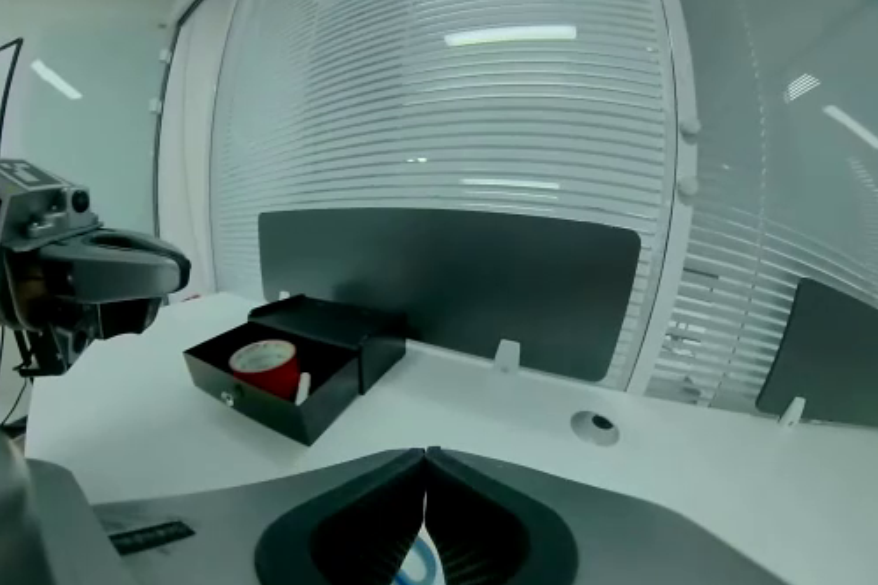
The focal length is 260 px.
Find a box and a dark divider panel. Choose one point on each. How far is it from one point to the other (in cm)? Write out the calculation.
Box: at (292, 415), depth ≈ 24.1 cm
Dark divider panel: at (446, 280), depth ≈ 43.2 cm
Gap across the image ≈ 23.0 cm
Depth gap = 43.2 - 24.1 = 19.1 cm
Straight-line distance = √(gap across the image² + depth gap²) = √(23.0² + 19.1²) = 29.9 cm
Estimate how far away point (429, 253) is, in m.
0.43
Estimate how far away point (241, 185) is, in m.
0.66
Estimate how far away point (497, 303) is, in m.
0.41
